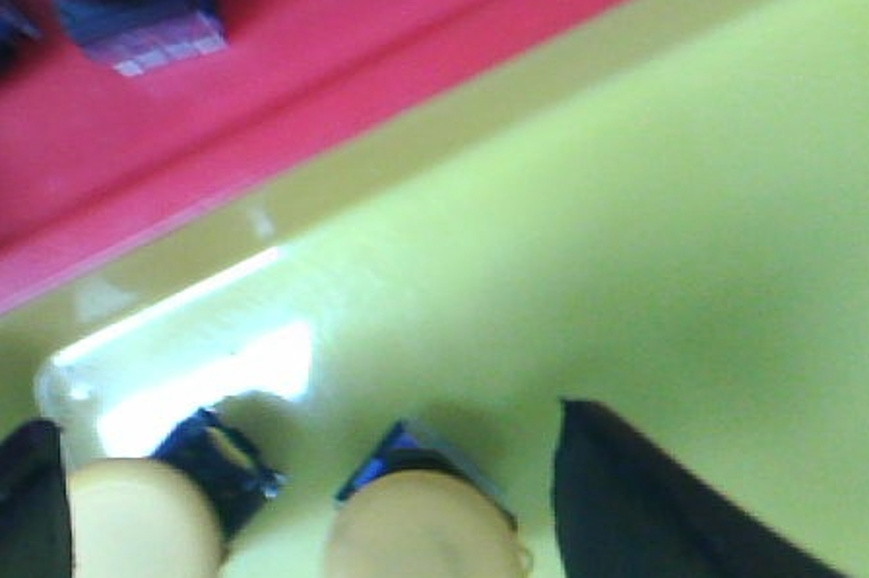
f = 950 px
Sliding the yellow tray near <664, 218> straight sideways out of the frame, which way is the longer trip, left or right?
left
After mirroring the image top-to-bottom, is the yellow tray near <664, 218> on the right or left side?
right
